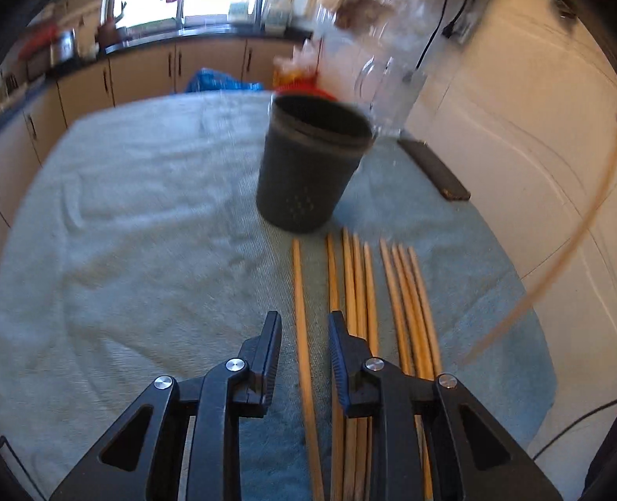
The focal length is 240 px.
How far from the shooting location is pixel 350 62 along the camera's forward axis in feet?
2.417

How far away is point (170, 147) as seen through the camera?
245mm

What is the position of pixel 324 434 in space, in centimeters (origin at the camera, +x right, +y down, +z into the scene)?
(1.1, 11.8, 12.1)

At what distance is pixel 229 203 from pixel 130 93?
1.300m

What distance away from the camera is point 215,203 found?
0.686 feet

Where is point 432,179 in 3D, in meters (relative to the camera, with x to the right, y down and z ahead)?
(0.204, -0.117, 0.347)

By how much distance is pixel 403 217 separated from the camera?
0.879ft

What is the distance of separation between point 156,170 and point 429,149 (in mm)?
469

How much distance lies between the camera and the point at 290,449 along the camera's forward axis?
0.111 m

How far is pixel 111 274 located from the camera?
0.143 metres

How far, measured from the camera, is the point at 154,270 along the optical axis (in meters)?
0.157

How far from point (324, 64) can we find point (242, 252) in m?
1.138

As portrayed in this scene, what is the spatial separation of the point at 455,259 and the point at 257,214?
22.9 cm

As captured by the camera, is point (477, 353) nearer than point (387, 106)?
Yes

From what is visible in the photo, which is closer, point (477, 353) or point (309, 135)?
point (309, 135)

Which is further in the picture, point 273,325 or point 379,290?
point 379,290

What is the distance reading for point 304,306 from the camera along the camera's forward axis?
0.173 meters
